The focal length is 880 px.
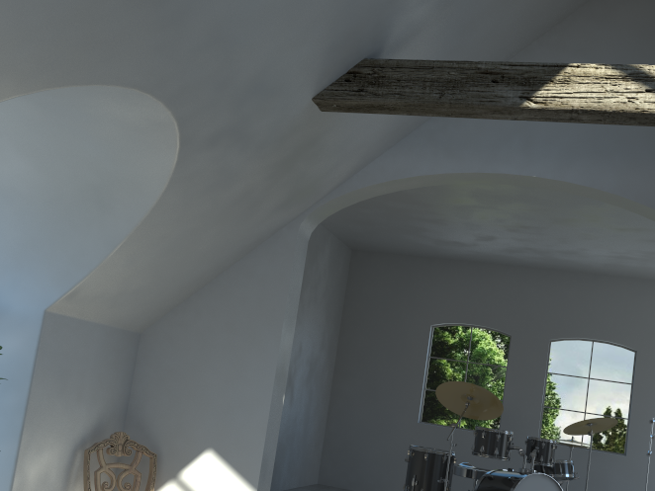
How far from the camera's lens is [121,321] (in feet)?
18.5

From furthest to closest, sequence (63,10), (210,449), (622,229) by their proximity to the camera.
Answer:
(622,229) → (210,449) → (63,10)

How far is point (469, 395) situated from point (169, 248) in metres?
3.82

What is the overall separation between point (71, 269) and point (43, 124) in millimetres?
891

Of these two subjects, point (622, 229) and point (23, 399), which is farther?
point (622, 229)

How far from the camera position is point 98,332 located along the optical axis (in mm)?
5462

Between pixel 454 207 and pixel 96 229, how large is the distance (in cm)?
412

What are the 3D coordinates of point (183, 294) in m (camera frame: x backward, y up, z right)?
(-5.86, -0.33, -0.97)

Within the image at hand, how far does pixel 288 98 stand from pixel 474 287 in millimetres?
6579

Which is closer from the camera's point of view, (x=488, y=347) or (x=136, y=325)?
(x=136, y=325)

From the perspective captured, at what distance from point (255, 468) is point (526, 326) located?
5.57 meters

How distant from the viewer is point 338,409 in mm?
10771

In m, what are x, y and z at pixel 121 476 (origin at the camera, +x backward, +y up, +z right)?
(-5.54, -1.49, -1.32)

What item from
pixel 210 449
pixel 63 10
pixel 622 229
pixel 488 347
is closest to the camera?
pixel 63 10

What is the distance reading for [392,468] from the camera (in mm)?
10455

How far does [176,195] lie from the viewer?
4653 millimetres

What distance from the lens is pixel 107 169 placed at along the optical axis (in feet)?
14.9

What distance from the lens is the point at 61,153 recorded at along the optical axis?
4.55 metres

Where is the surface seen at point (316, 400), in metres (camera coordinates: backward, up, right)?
(-10.26, -1.83, -0.13)

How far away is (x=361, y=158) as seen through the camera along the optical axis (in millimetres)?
5664

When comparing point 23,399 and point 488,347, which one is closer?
point 23,399

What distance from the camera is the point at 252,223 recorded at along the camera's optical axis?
5537 millimetres

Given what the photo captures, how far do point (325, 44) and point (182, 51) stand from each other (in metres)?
0.86
